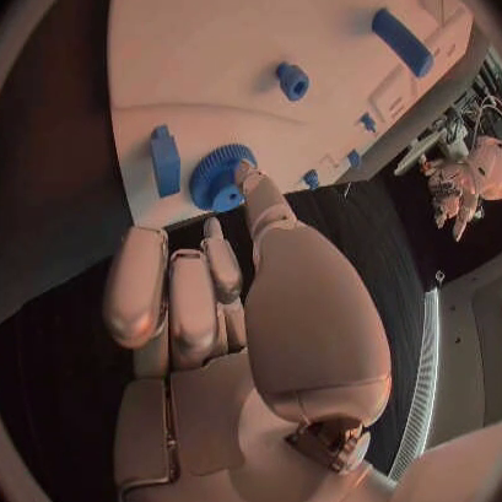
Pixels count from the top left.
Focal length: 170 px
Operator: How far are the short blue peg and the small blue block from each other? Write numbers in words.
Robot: sixty-eight millimetres
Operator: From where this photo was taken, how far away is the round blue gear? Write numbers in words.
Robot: one hundred twenty millimetres
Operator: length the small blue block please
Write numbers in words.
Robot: thirty-two millimetres
